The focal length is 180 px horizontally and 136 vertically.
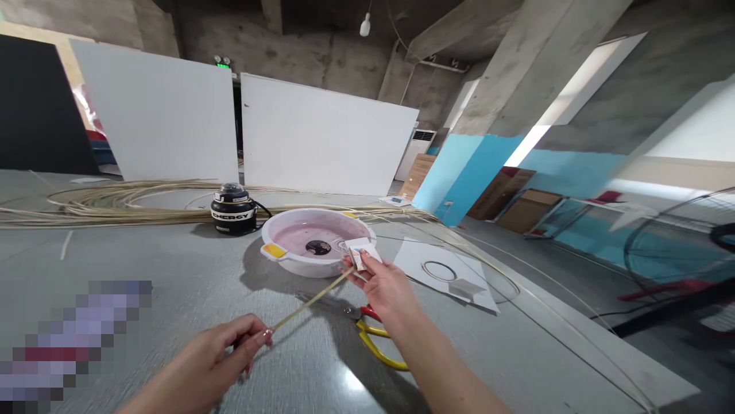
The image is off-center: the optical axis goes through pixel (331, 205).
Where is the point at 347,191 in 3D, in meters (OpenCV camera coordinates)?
(0.096, -0.107, 1.065)

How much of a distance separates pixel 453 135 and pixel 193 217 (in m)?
2.856

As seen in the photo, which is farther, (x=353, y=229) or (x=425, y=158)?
(x=425, y=158)

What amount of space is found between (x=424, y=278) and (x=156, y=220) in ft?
2.607

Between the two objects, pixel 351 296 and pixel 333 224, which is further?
pixel 333 224

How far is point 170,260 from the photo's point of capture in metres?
0.430

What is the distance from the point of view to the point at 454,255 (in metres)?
0.601

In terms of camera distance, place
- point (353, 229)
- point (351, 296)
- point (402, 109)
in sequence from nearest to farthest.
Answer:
point (351, 296) < point (353, 229) < point (402, 109)

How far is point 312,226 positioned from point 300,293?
27.8 centimetres

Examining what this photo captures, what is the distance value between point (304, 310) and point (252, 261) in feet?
0.649

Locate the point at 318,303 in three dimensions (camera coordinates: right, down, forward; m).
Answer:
(-0.024, 0.254, 0.353)

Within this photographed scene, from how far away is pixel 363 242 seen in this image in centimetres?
32.7

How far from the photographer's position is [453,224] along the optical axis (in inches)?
118.40

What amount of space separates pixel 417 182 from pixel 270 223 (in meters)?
3.076

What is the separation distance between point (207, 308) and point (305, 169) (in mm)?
795

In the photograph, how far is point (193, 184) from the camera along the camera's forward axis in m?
0.813

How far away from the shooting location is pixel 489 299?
0.431 meters

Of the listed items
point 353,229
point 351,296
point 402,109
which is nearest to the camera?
point 351,296

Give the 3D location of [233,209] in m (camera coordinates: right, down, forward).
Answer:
(-0.270, 0.014, 0.499)

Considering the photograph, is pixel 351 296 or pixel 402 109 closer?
pixel 351 296

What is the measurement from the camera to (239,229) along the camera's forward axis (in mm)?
536

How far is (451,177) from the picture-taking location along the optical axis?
7.609 ft

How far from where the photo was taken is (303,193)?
3.269 ft
